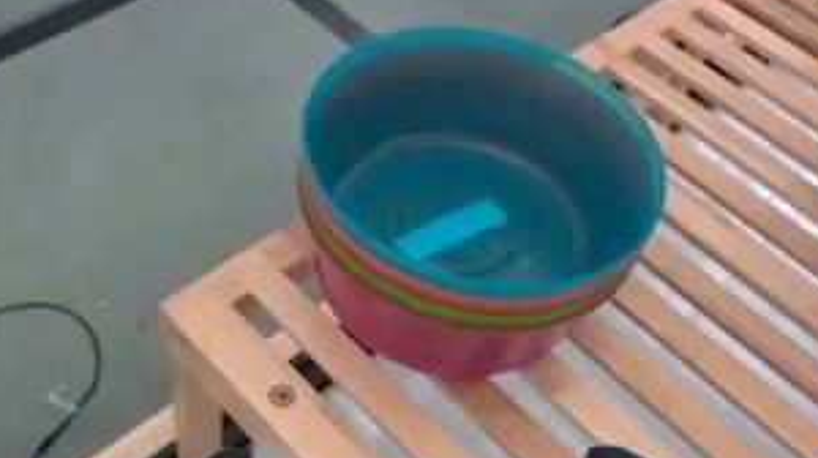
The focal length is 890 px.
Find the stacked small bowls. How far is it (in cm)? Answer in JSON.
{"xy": [478, 192], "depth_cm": 33.3}
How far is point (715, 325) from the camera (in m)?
0.36
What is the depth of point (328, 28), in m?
1.99
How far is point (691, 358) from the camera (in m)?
0.34
